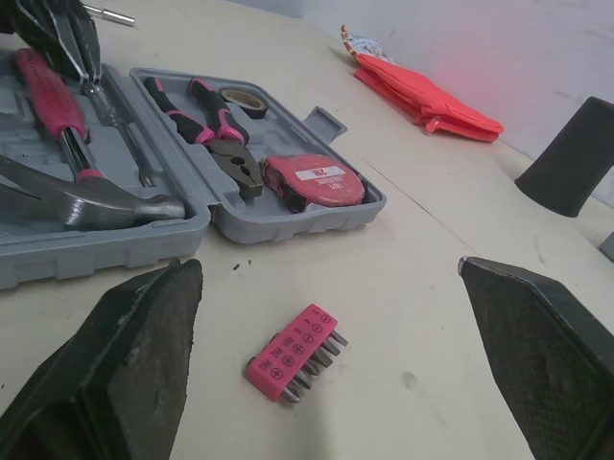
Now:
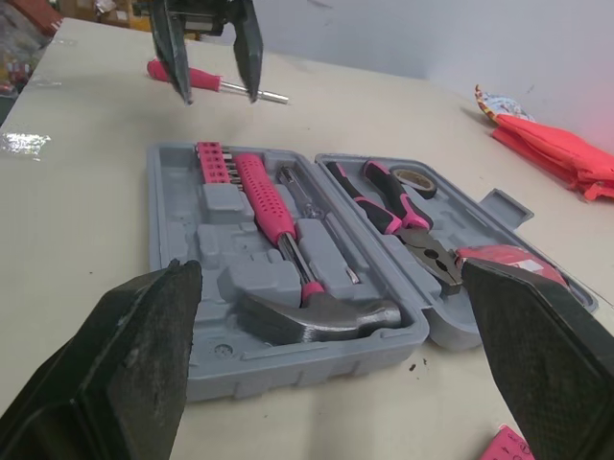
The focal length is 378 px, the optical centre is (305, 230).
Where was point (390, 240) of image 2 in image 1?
[196, 148]
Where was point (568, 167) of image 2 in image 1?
[414, 103]
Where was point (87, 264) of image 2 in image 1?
out of view
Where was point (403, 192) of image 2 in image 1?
[224, 107]
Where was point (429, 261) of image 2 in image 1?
[234, 167]
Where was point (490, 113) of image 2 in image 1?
[354, 53]
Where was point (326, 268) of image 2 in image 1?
[110, 170]
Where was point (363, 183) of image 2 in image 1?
[189, 103]
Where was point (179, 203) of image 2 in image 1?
out of view
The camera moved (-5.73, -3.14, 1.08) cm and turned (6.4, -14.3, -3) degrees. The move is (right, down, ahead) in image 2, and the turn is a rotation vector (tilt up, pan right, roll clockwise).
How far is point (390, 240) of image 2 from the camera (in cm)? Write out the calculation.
Match in image 1: (196, 148)
Lens distortion: small
With the camera's turn undone = (196, 148) rotated by (-6.4, 14.3, 3) degrees = (297, 191)
Shift in x = 297 - 390 = -93 px
Pixels from centre = 297 - 305 = -8 px
Depth = (focal length * move right - pixels from centre * move ahead) / shift = (378 * (-5.73) - (-8) * 1.08) / (-93) = (-2165.94 - (-8.64)) / (-93) = -2157.3 / (-93) = 23.2 cm
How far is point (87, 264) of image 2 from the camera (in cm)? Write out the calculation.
Match in image 1: out of view, so can't triangulate
Estimated depth ≈ 17.6 cm
